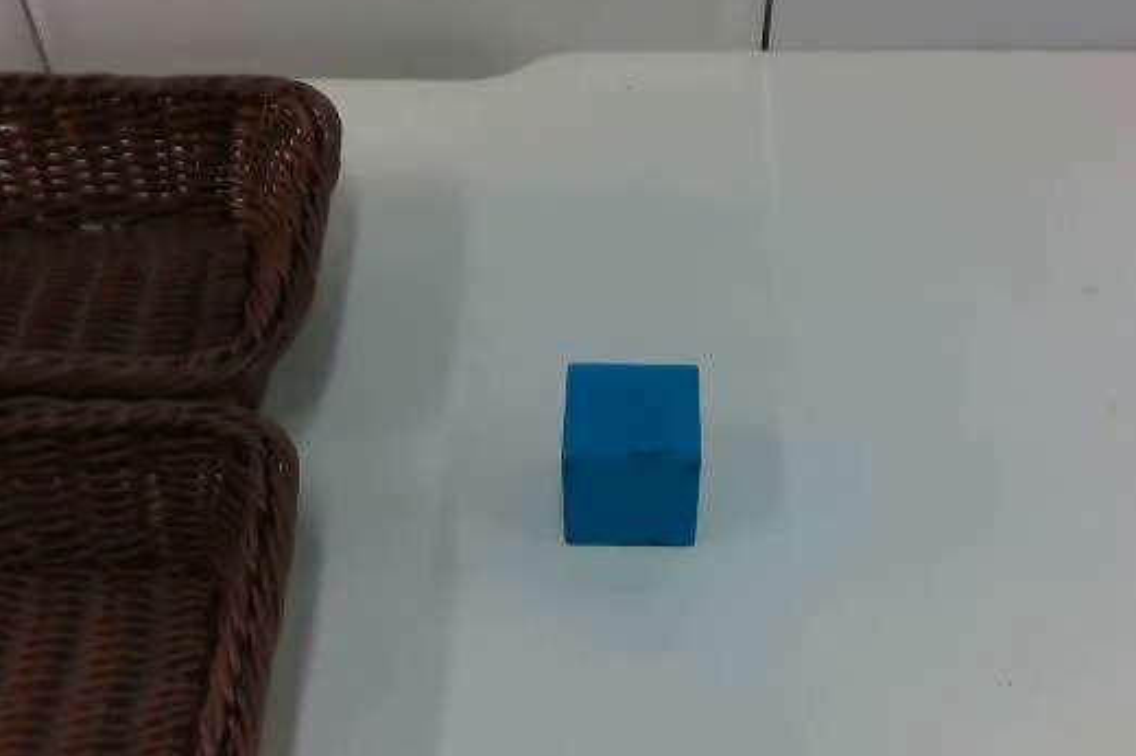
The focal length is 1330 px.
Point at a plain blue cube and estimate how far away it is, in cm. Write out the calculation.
Location: (628, 414)
Opposite edges: (631, 365), (631, 545)
Span in the image = 545 - 365 = 180 px
True span ≈ 6.6 cm
Distance = focal length · true span / span in the image = 1330 · 6.6 / 180 = 48.8 cm
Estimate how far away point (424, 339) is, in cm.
57.5
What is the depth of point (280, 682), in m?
0.46
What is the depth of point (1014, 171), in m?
0.65
